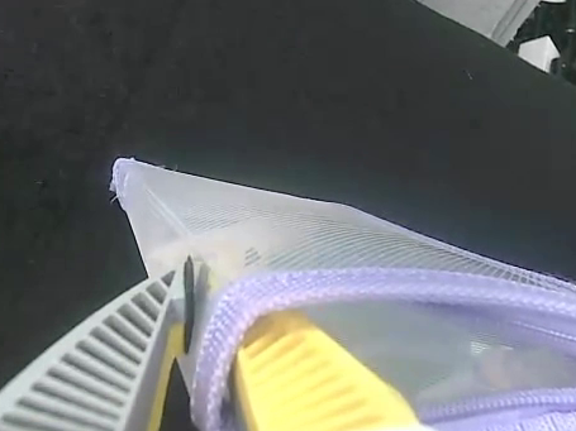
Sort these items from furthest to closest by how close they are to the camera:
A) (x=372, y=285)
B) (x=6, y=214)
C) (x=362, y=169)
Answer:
(x=362, y=169) > (x=6, y=214) > (x=372, y=285)

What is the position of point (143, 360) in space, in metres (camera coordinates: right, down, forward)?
(-0.024, 0.025, 0.098)

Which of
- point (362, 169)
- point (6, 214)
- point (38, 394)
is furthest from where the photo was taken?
point (362, 169)

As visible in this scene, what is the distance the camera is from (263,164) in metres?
0.33

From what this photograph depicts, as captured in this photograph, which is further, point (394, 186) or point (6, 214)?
point (394, 186)

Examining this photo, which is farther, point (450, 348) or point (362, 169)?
point (362, 169)

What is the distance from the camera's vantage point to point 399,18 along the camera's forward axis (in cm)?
39.6

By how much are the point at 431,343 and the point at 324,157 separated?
0.21 m

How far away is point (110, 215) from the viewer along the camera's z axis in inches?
11.45

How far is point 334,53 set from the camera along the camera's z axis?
37.0 cm

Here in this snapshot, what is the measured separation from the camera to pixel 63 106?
299mm

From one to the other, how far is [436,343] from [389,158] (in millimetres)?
225

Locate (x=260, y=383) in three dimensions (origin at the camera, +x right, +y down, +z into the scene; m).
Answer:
(-0.005, 0.028, 0.099)

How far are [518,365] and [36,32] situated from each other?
28.7cm

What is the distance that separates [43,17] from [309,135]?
0.17 metres

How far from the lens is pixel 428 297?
0.12m

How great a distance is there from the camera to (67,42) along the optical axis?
31.1cm

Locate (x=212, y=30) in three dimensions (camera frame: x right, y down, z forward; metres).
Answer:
(-0.046, -0.113, 0.344)

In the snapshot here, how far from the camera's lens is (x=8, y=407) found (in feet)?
0.27

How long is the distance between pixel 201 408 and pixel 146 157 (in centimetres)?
21.5

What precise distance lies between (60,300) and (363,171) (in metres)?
0.19

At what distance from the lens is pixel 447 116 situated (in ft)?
1.27
